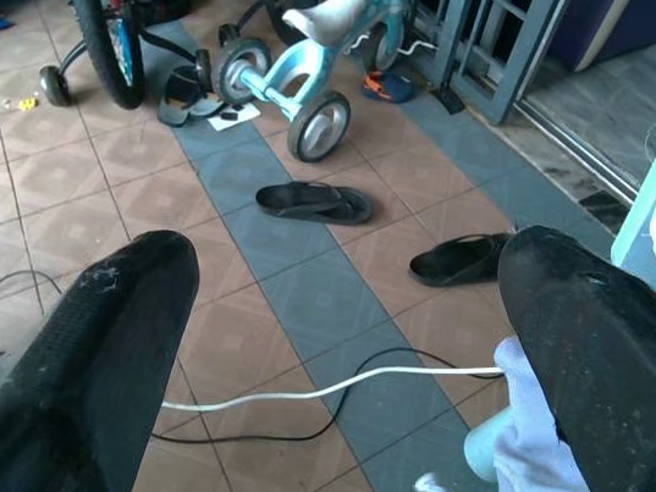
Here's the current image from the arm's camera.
camera to the spot at pixel (x=287, y=139) distance pls
I need it in mm. No need to be exact. Return JSON. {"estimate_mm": 1143}
how about the spot at pixel (x=483, y=160), is it farther than 800mm from the camera
Return JSON. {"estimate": true}
If I drew a straight line from the spot at pixel (x=463, y=133) to the spot at pixel (x=332, y=336), how long would it be? I need it in mm. No need to be exact. Return JSON. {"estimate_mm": 666}
Does the spot at pixel (x=276, y=3) lie farther from the camera than the spot at pixel (x=332, y=336)? Return JSON. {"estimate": true}
